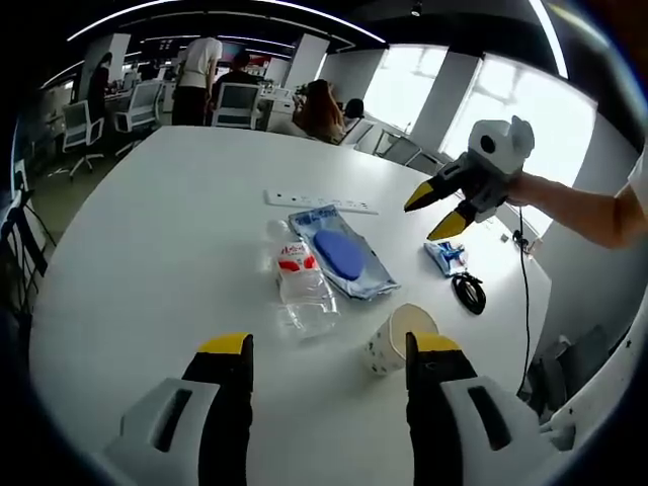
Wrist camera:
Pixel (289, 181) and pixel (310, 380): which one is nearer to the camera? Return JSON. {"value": "pixel (310, 380)"}
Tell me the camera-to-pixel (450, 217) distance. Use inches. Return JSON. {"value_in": 8.7}
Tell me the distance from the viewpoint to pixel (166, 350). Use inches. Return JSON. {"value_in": 6.2}
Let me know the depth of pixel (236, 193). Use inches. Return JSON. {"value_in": 16.3}
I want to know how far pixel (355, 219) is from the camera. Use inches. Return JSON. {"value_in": 19.5}
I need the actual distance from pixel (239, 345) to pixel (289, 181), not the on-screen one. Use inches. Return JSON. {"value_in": 19.3}
